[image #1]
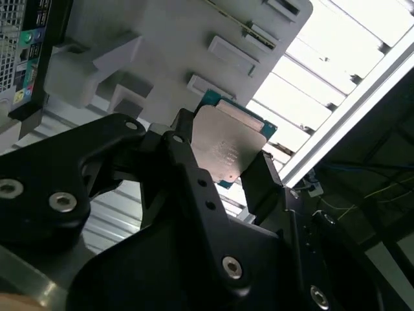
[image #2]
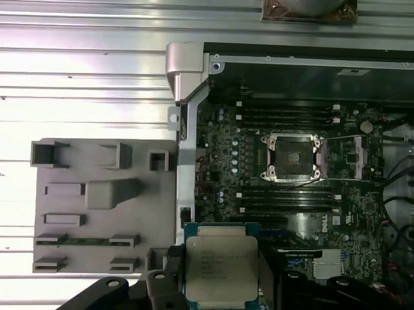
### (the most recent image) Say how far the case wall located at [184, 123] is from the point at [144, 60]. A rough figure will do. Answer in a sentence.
The vector from the case wall located at [184, 123] to the point at [144, 60] has a length of 8 inches.

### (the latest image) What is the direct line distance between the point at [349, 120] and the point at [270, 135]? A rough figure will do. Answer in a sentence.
The distance separating the point at [349, 120] and the point at [270, 135] is roughly 5 inches.

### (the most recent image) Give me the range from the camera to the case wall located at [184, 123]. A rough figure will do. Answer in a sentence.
The estimated depth of the case wall located at [184, 123] from the camera is 10 inches.

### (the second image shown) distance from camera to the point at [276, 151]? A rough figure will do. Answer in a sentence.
The range from the camera to the point at [276, 151] is 15 inches.

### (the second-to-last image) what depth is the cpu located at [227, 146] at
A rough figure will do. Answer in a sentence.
Measured from the camera, the cpu located at [227, 146] is 6 inches away.

